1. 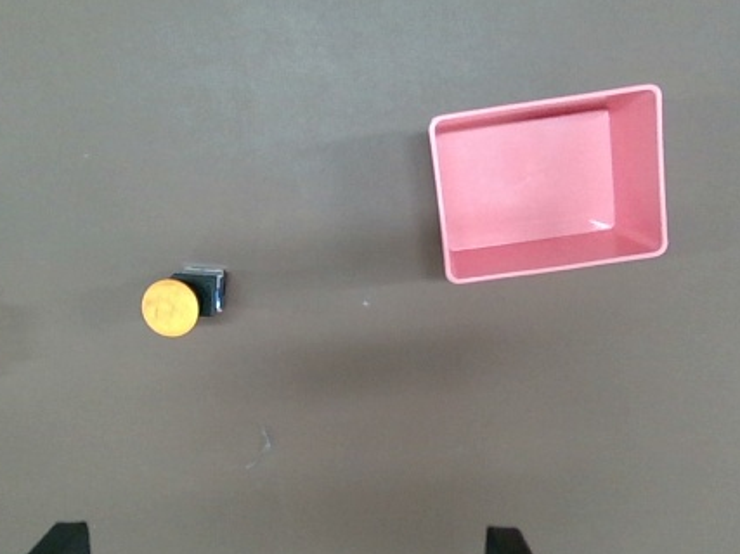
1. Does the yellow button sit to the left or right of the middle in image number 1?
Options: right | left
left
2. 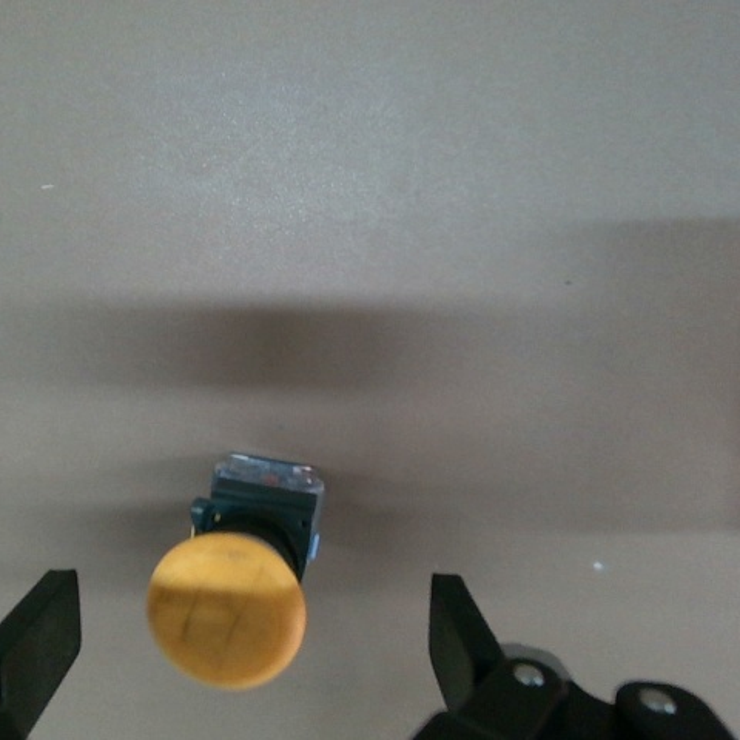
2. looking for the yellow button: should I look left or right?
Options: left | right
left
